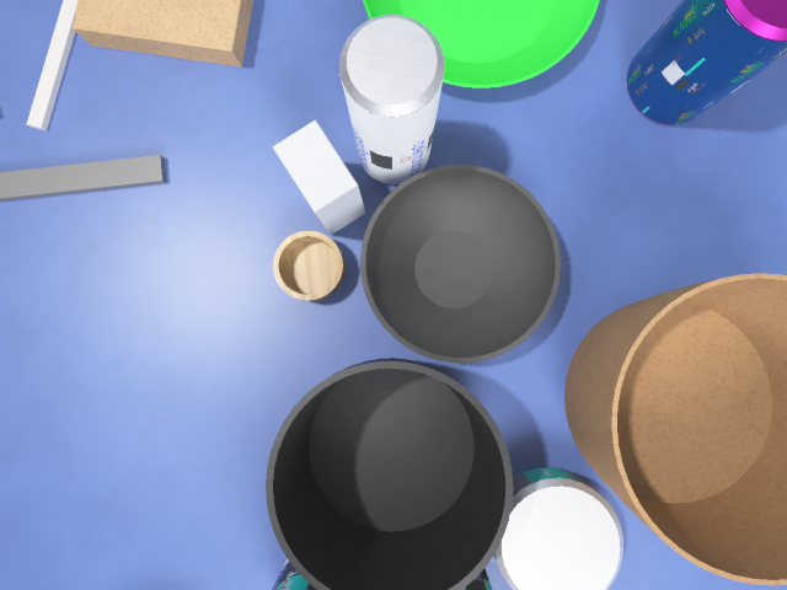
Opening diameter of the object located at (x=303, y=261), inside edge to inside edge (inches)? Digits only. 1.6
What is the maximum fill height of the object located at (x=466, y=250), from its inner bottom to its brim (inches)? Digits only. 1.6
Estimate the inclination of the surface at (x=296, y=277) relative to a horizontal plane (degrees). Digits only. 0
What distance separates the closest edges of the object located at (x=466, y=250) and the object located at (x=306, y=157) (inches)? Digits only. 0.5
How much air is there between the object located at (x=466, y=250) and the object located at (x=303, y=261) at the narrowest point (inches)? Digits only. 0.7
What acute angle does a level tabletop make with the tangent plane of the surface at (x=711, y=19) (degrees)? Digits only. 90
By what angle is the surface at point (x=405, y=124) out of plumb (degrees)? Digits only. 0
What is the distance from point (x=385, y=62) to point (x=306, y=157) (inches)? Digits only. 3.1
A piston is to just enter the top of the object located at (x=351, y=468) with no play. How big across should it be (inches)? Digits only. 5.0
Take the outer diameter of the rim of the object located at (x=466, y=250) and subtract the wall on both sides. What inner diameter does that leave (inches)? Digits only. 4.9
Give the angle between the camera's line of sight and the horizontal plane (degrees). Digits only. 86
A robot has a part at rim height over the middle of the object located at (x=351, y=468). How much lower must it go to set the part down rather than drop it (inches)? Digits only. 3.6
